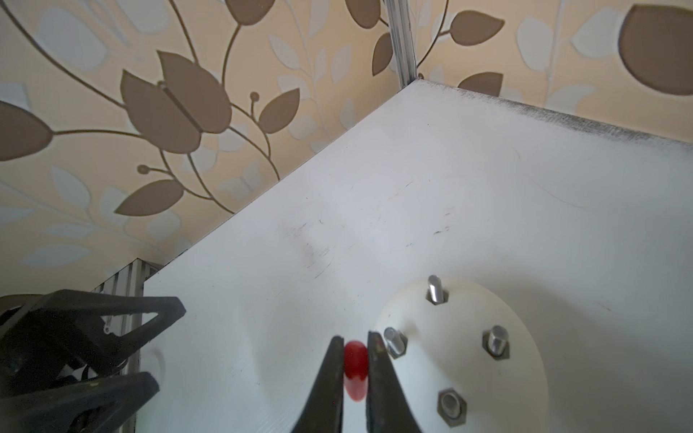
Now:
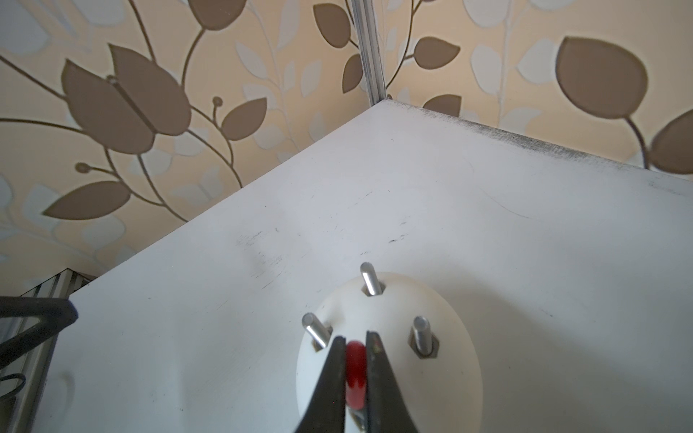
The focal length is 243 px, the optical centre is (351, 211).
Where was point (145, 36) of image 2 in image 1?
[188, 39]
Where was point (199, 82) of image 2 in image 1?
[237, 79]
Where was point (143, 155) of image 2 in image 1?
[192, 154]
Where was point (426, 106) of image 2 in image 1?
[462, 86]
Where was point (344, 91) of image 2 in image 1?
[374, 74]
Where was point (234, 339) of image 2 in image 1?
[294, 324]
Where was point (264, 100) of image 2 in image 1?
[297, 90]
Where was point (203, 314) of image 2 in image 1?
[263, 301]
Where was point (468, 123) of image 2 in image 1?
[510, 103]
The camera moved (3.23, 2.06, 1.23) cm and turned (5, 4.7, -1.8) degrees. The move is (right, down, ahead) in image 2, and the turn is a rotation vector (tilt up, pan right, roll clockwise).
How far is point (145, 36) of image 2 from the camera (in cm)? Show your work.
In image 1: (188, 39)
Lens distortion: small, but non-square pixels can throw off triangulation
Estimated depth ≈ 37.2 cm
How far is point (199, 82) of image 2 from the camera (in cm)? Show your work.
In image 1: (237, 79)
Lens distortion: small, but non-square pixels can throw off triangulation
Estimated depth ≈ 43.4 cm
